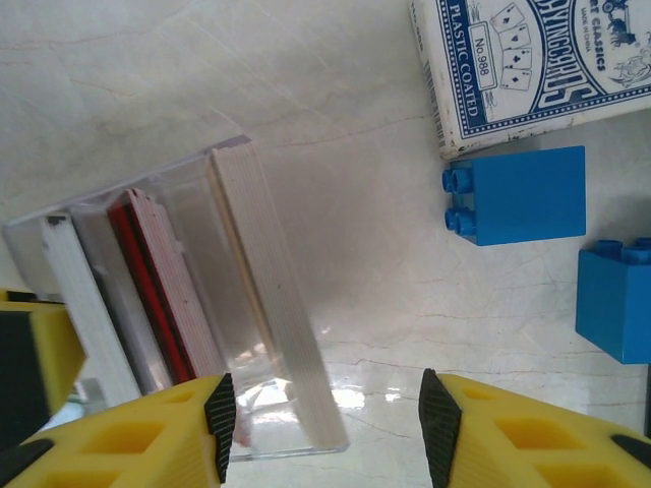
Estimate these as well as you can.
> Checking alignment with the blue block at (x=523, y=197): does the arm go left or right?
right
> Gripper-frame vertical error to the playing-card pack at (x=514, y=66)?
up 2.6 inches
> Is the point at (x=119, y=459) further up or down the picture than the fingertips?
down
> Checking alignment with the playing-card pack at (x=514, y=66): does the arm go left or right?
right
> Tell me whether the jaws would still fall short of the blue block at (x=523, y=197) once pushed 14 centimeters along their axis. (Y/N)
N
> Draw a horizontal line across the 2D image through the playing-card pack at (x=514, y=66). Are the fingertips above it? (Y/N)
N
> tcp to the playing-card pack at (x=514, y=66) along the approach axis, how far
about 3.6 inches
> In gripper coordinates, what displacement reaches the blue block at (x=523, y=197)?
right 2.7 inches / up 1.0 inches / forward 2.6 inches
